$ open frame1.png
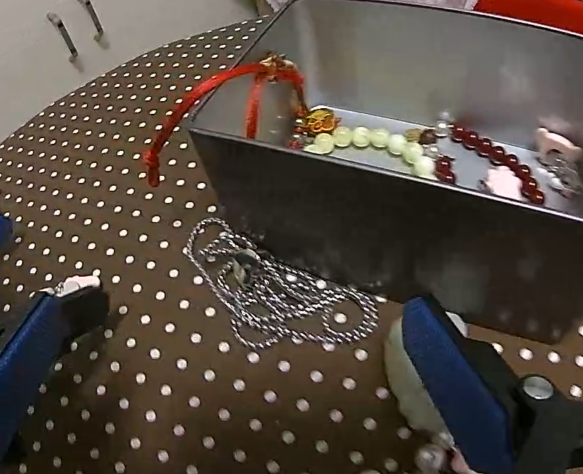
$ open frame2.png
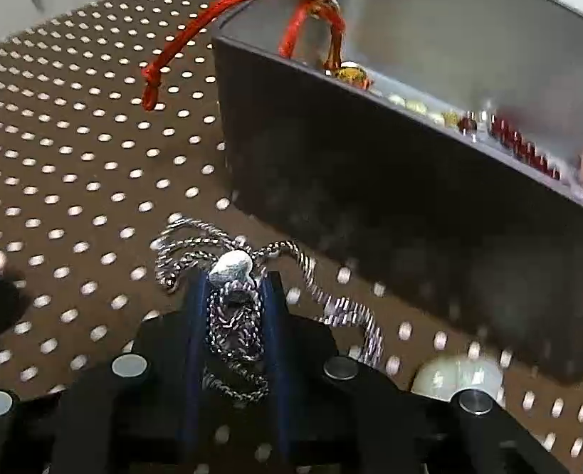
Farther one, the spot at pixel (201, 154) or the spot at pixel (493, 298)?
spot at pixel (201, 154)

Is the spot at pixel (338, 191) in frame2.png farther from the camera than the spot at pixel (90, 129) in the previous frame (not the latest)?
No

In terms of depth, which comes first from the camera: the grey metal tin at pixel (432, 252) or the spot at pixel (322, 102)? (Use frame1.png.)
grey metal tin at pixel (432, 252)

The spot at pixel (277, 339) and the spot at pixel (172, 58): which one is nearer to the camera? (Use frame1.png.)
spot at pixel (277, 339)

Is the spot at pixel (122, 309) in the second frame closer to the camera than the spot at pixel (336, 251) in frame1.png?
Yes

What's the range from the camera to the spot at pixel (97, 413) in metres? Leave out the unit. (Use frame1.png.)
0.147

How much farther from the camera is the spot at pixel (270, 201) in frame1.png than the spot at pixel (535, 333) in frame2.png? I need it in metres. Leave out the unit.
0.036

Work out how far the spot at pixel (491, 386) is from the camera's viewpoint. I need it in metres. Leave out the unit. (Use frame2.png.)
0.112

